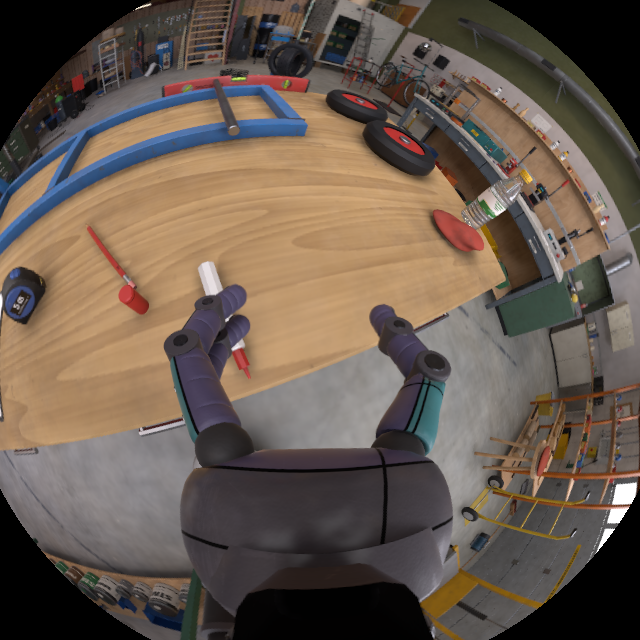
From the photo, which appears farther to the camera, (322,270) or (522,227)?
(522,227)

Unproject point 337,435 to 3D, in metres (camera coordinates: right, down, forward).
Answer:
(0.095, 0.625, 1.066)

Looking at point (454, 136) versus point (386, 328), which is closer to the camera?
point (386, 328)

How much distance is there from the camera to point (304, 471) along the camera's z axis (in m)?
0.028

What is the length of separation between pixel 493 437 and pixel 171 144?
8.627 ft

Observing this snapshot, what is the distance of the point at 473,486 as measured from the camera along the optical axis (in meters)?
1.232

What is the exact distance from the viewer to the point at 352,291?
10.09 inches

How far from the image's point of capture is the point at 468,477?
1240 mm

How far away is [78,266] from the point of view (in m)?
0.152

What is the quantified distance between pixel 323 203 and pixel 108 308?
0.312 m

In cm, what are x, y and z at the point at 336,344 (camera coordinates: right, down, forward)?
(1.8, 2.6, 23.2)

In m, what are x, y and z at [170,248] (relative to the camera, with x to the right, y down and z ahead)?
(-0.173, -0.083, 0.202)

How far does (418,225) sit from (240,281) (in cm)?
31.7

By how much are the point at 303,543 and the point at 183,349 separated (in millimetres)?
53

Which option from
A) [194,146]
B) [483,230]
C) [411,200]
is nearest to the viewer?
[194,146]

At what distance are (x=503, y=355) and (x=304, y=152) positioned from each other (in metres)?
2.559

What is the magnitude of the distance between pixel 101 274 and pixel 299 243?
10.15 inches

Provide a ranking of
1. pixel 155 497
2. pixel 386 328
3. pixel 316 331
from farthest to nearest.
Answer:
pixel 155 497 → pixel 316 331 → pixel 386 328

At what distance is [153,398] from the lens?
0.524 feet

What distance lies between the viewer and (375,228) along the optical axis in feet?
0.986

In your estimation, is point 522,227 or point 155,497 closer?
point 155,497

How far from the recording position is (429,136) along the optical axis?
205.4 cm

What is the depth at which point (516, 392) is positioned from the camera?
1716mm
